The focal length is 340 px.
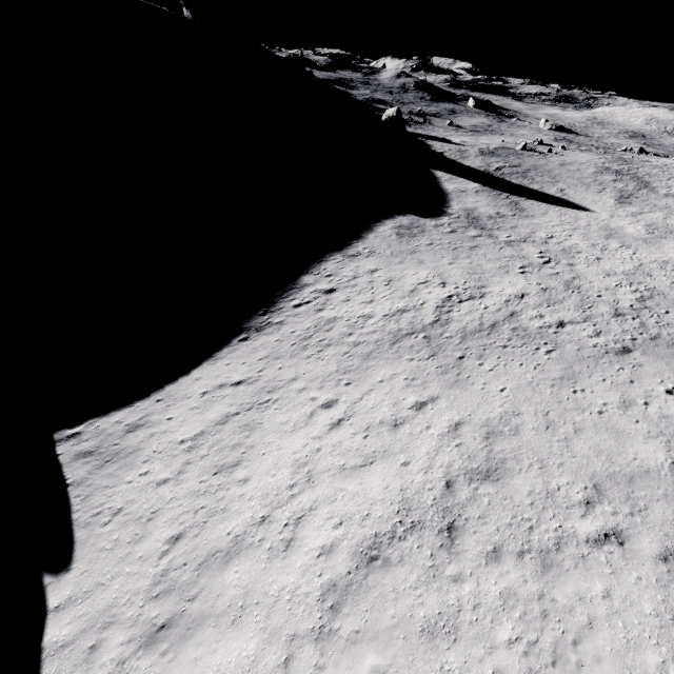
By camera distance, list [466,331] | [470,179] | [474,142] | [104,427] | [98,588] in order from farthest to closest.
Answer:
1. [474,142]
2. [470,179]
3. [466,331]
4. [104,427]
5. [98,588]

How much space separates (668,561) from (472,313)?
11.8 metres

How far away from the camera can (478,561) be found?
8367 millimetres

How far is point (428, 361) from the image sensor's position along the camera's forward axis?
48.7 feet

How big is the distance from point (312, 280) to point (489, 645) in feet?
58.2

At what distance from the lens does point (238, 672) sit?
684 centimetres

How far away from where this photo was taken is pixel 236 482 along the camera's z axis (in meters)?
10.4

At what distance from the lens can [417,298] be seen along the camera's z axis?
758 inches

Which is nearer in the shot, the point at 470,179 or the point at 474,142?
the point at 470,179

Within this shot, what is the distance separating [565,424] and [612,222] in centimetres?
3054

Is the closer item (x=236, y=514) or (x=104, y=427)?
(x=236, y=514)

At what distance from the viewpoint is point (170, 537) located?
9078mm

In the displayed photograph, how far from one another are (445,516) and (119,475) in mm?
9917

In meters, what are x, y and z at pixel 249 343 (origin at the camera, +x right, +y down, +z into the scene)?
(-4.23, 0.33, 16.20)

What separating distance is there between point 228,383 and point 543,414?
39.9 ft

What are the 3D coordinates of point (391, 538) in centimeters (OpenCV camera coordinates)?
(143, 533, 891)

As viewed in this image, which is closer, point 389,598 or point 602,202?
point 389,598

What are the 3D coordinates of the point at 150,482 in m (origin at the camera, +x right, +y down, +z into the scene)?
(-5.75, 4.49, 10.38)

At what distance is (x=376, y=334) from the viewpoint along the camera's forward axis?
16.6 m

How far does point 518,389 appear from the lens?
13.2 metres

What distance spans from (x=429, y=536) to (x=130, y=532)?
318 inches

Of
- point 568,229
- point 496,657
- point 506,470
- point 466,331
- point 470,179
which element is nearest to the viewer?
point 496,657

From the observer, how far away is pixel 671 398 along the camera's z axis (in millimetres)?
12594
